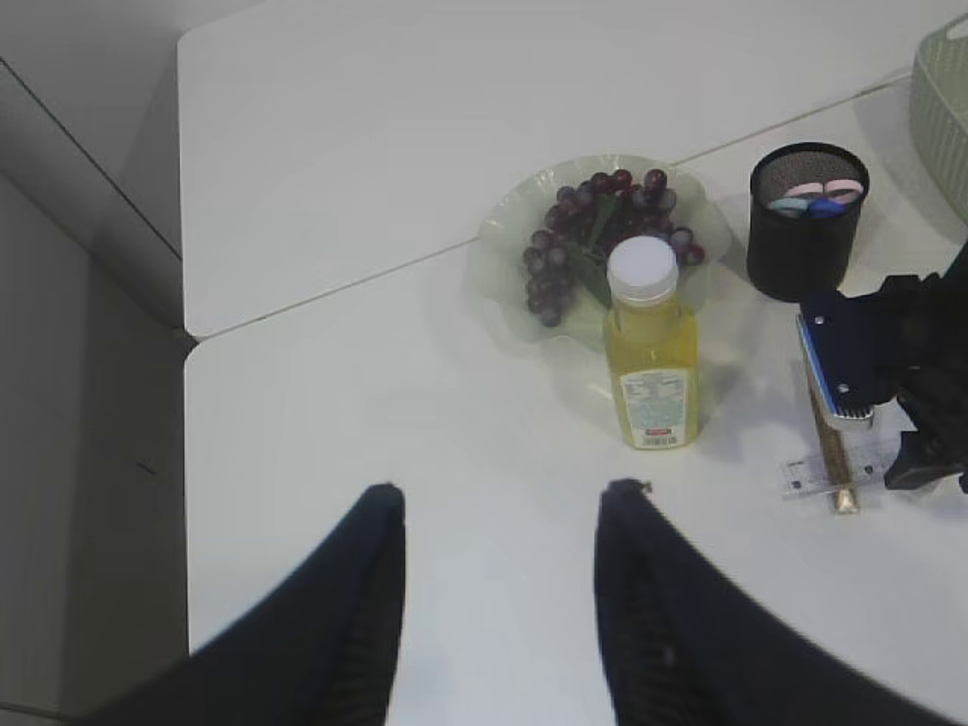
Determine the physical width of the bottle. No need to be exact.
=> Close to 57 millimetres.
Does the plate or the pen holder sit farther from the camera?
=> I think the plate.
